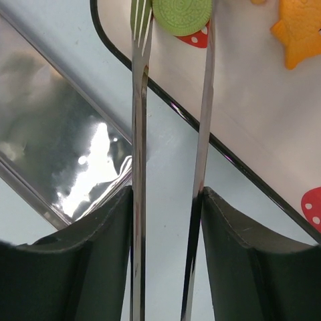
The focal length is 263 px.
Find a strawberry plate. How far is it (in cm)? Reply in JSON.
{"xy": [273, 134], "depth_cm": 19.9}
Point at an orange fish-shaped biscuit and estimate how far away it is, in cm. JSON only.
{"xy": [303, 30], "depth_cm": 16.7}
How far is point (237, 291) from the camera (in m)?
0.075
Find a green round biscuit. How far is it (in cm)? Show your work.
Location: (179, 13)
Endpoints: (156, 18), (209, 18)
Apparent span = 209 - 156 = 53 px
Actual span ≈ 3.9 cm
Depth = focal length · actual span / apparent span = 263 · 3.9 / 53 = 19.4 cm
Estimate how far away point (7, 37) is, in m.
0.223
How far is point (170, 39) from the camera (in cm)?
19.7
